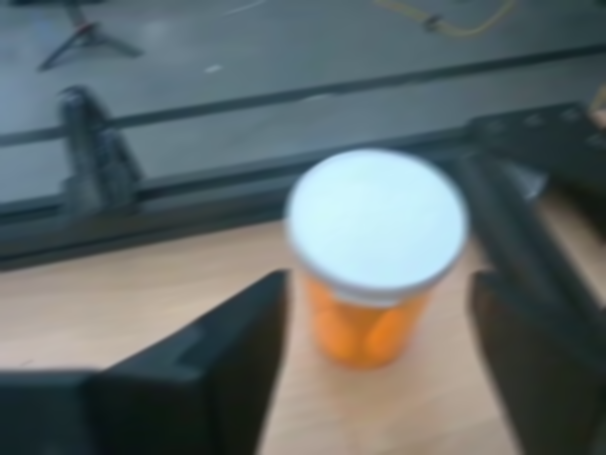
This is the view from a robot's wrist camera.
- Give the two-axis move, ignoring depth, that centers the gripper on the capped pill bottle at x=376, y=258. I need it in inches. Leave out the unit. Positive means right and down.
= (-0.1, -0.5)
